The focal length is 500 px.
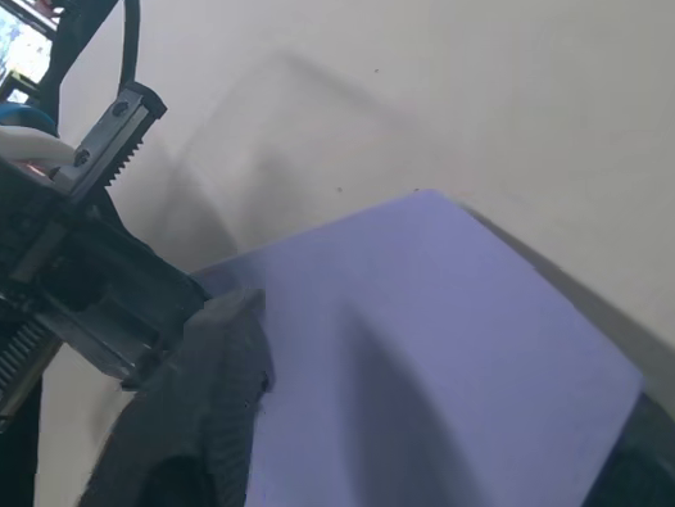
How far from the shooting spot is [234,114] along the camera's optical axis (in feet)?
0.723

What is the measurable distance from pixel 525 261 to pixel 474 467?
4.0cm

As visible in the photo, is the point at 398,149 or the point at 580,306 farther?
the point at 398,149

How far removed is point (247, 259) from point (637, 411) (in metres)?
0.121

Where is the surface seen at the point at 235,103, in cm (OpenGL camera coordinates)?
(-4.6, 6.8, -22.4)

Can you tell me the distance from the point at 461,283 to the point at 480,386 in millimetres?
22

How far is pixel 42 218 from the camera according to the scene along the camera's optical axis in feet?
0.441

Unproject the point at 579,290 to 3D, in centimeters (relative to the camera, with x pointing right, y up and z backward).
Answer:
(4.4, -0.7, -9.2)

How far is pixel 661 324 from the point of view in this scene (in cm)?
8.2

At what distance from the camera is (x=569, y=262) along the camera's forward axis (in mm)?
96

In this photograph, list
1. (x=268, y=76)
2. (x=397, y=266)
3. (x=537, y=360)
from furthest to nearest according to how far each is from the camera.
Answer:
(x=268, y=76) → (x=397, y=266) → (x=537, y=360)

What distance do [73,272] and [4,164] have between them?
0.110 feet

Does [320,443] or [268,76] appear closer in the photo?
[320,443]

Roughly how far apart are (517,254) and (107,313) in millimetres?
106

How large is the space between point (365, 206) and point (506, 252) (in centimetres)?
4.8

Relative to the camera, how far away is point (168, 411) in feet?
0.207

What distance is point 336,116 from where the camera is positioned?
171mm

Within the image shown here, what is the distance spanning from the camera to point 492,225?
11.0 cm

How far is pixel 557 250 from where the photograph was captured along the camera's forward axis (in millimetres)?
98

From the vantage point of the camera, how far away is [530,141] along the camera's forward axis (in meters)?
0.116

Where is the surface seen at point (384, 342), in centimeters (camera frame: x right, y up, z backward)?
(1.0, -1.8, -10.6)

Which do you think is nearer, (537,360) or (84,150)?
(537,360)

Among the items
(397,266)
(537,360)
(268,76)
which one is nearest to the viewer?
(537,360)
